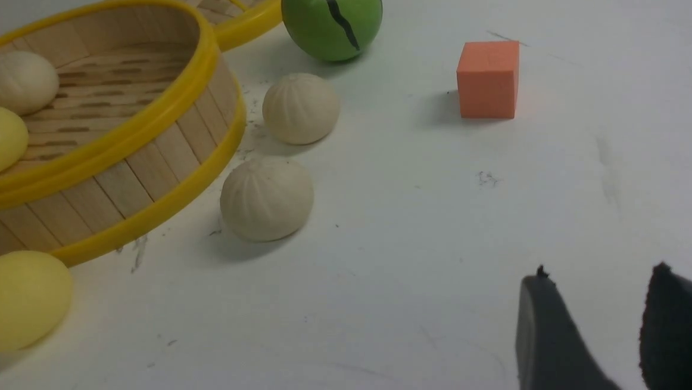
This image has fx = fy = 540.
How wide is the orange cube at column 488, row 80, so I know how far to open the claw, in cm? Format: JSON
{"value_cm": 3.6}

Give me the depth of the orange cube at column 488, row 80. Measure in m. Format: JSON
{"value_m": 0.324}

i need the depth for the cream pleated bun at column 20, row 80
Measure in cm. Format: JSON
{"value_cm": 38.6}

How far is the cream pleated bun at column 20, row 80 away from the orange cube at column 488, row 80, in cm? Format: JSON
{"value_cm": 32.8}

